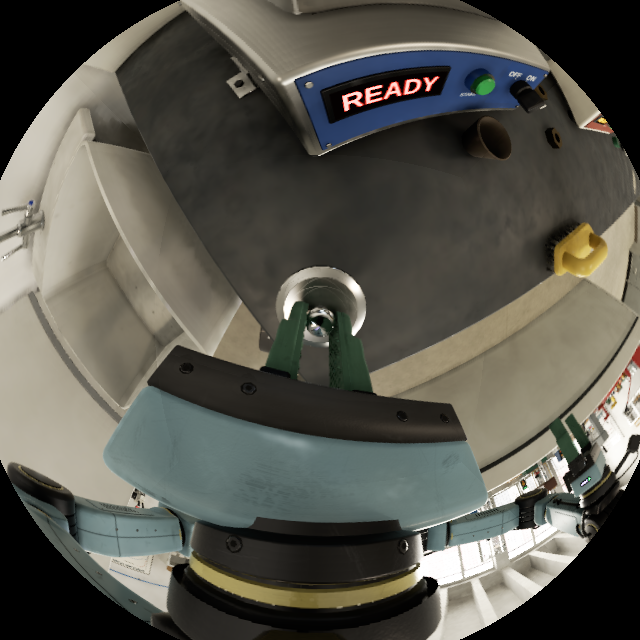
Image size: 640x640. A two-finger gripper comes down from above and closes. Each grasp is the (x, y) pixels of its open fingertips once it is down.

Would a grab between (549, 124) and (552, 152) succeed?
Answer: Yes

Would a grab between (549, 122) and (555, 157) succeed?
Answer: Yes

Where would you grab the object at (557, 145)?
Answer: [[545, 121], [557, 155]]

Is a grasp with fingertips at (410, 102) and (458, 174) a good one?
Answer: No

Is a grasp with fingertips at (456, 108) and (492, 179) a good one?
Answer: Yes

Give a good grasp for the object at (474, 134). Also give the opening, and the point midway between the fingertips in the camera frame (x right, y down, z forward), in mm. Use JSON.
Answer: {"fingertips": [[462, 114], [490, 171]], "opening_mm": 69, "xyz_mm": [163, -183, 116]}

